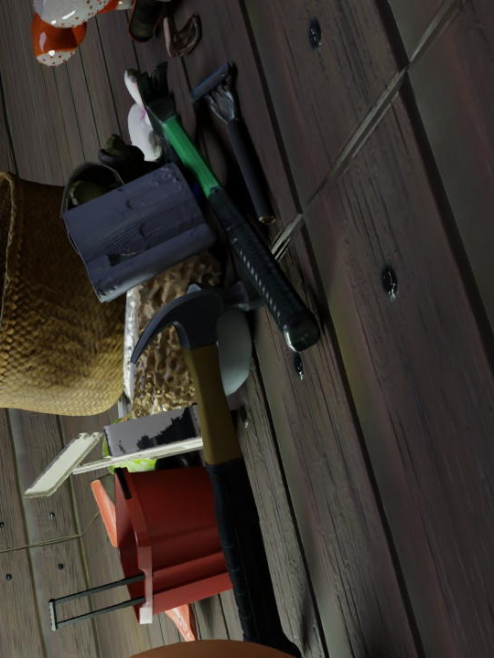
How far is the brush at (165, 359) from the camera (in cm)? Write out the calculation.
Edges: (178, 263), (168, 410)
Real size across the line of sight ≈ 15.1 cm
Size in pixels = √((178 − 168)² + (410 − 263)²) = 147 px
Focal length ≈ 840 px
Distance = focal length × real size / size in pixels = 840 × 15.1 / 147 = 86.3 cm
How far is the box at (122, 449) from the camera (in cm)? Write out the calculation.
Edges: (23, 491), (201, 437)
Real size across the line of sight ≈ 17.2 cm
Size in pixels = √((201 − 23)² + (491 − 437)²) = 186 px
Distance = focal length × real size / size in pixels = 840 × 17.2 / 186 = 77.7 cm
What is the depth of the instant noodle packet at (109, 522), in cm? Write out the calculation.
Edges: (90, 485), (195, 638)
Real size across the line of sight ≈ 23.9 cm
Size in pixels = √((195 − 90)² + (638 − 485)²) = 186 px
Distance = focal length × real size / size in pixels = 840 × 23.9 / 186 = 107.9 cm
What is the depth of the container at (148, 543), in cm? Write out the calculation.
Edges: (203, 467), (52, 629)
Real size across the line of sight ≈ 23.3 cm
Size in pixels = √((203 − 52)² + (629 − 467)²) = 221 px
Distance = focal length × real size / size in pixels = 840 × 23.3 / 221 = 88.6 cm
